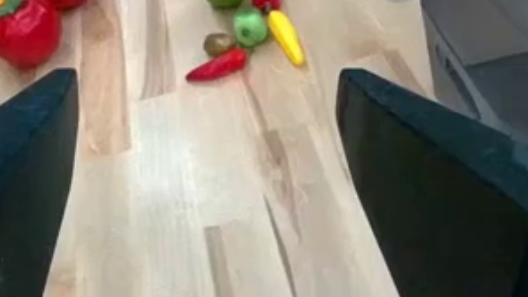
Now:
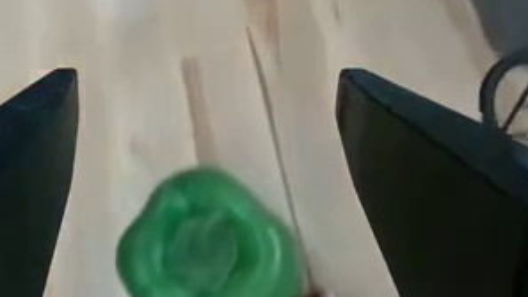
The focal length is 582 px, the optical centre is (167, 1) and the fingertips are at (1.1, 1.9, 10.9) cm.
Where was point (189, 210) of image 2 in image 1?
out of view
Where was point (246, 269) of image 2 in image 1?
out of view
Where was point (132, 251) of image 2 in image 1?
out of view
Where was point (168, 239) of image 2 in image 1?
out of view
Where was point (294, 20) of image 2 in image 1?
[308, 187]
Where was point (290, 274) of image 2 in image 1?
out of view
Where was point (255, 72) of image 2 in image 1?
[273, 236]
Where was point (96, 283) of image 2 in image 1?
out of view
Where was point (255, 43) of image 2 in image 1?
[272, 210]
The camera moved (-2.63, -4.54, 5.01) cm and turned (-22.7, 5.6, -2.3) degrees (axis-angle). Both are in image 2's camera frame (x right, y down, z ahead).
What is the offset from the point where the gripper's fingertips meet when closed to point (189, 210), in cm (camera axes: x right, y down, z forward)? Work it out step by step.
Match in image 1: out of view, so can't triangulate
Depth ≈ 24.6 cm
Right of the camera = (x − centre x) × depth / focal length = (189 − 167) × 24.6 / 582 = 0.9 cm
Down from the camera = (y − centre y) × depth / focal length = (210 − 1) × 24.6 / 582 = 8.8 cm
Offset = (right, down, depth) − fingertips = (0.9, 8.8, 24.6) − (1.1, 1.9, 10.9) = (-0.2, 6.9, 13.7) cm
Would the fingertips close on that exact spot? no
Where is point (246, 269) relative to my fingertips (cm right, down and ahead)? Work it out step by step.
Match in image 1: out of view, so can't triangulate
Depth ≈ 22.7 cm
Right of the camera = (x − centre x) × depth / focal length = (246 − 167) × 22.7 / 582 = 3.1 cm
Down from the camera = (y − centre y) × depth / focal length = (269 − 1) × 22.7 / 582 = 10.5 cm
Offset = (right, down, depth) − fingertips = (3.1, 10.5, 22.7) − (1.1, 1.9, 10.9) = (2.0, 8.6, 11.8) cm
Would the fingertips close on that exact spot? no
